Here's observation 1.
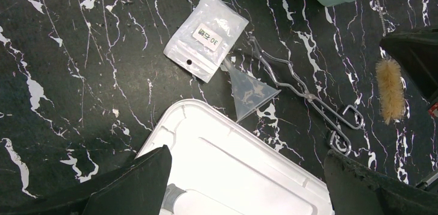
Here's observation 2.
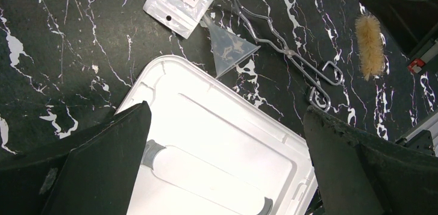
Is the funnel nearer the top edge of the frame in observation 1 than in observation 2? No
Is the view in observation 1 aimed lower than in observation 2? No
